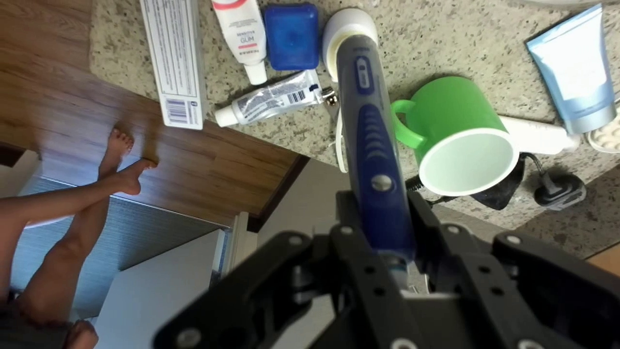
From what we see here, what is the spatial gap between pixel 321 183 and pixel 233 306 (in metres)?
1.407

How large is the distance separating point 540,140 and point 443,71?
0.132 meters

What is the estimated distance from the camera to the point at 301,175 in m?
1.667

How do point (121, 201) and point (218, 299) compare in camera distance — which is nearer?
point (218, 299)

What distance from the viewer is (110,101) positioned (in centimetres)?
144.5

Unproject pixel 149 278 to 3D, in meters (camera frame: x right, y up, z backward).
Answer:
(-1.034, -0.656, -2.258)

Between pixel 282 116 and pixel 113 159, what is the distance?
1.457 metres

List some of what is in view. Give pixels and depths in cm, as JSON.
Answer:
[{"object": "charger", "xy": [350, 22], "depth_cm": 26.9}, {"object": "blue handle", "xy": [374, 141], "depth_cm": 17.2}]

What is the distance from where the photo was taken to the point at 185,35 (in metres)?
0.265

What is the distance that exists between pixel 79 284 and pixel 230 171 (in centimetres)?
176.8

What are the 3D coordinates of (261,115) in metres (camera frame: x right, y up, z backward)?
(-0.049, 0.057, -0.340)

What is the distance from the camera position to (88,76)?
136.2 centimetres

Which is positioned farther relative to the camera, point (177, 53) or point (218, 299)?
point (177, 53)

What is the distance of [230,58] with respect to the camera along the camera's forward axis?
31.1cm

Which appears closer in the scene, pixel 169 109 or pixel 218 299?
pixel 218 299

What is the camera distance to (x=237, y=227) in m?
1.941

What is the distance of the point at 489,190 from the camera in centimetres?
39.7

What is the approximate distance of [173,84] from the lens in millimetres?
295
